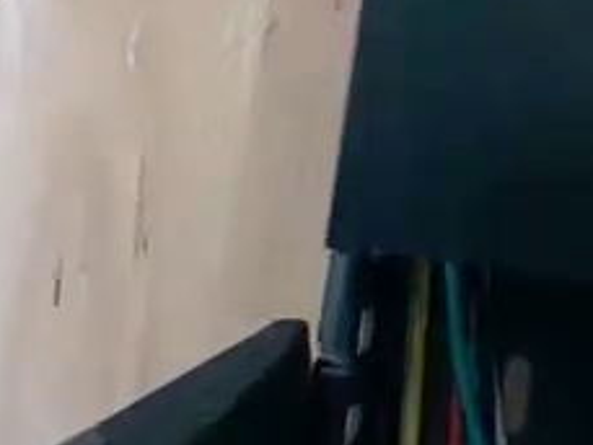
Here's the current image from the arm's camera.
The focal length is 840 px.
Tell me how far into the scene the surface at (104, 125) sits, measured from the camera. (Unit: inches) Just the number.
6.4
Guess how far the surface at (301, 42) is from the lens. (Unit: inches) Just the number.
6.1
closer one? the surface at (270, 337) / the surface at (273, 42)
surface at (270, 337)
Please compute the straight-line distance between the surface at (104, 125) and the surface at (169, 174). (Unit: inches) Just the number.
0.6
So how far away from us is the surface at (66, 187) in this picture (inches)? Just the number.
6.5
What depth does the camera see the surface at (182, 257) at (inches)? Just the number.
6.3
